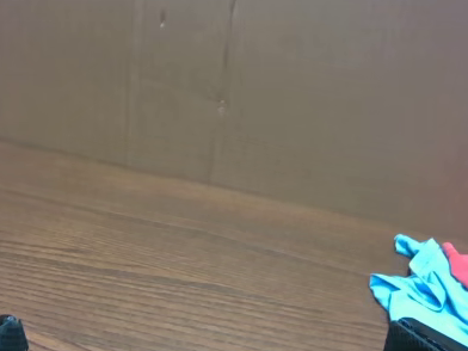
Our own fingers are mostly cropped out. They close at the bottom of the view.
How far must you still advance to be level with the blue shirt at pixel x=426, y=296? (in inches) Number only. 10.6
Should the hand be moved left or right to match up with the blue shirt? right
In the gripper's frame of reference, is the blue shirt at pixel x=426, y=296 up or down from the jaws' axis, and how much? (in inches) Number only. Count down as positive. 8.1
